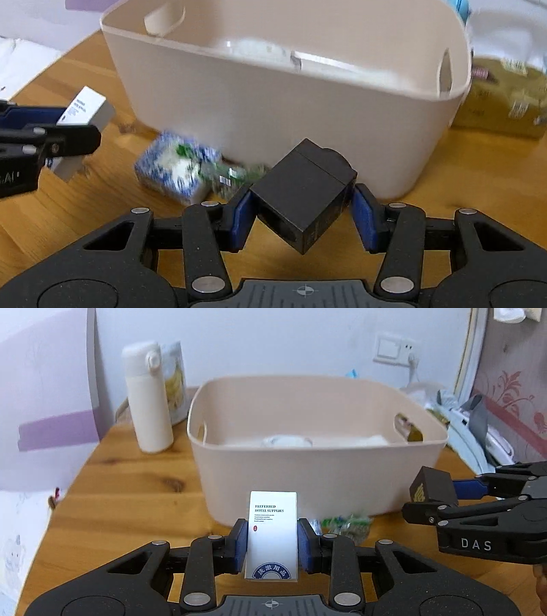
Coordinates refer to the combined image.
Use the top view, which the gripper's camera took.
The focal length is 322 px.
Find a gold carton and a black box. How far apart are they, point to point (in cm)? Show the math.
Gold carton: pixel (509, 100), depth ≈ 27.6 cm
Black box: pixel (302, 194), depth ≈ 12.2 cm
Gap in the image plane ≈ 21.2 cm
Depth gap = 27.6 - 12.2 = 15.4 cm
Distance = √(gap in the image plane² + depth gap²) = √(21.2² + 15.4²) = 26.2 cm
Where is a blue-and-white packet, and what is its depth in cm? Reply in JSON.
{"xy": [174, 169], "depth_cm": 23.1}
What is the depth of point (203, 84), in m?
0.20
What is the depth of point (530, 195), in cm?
25.1
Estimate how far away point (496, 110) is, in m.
0.29
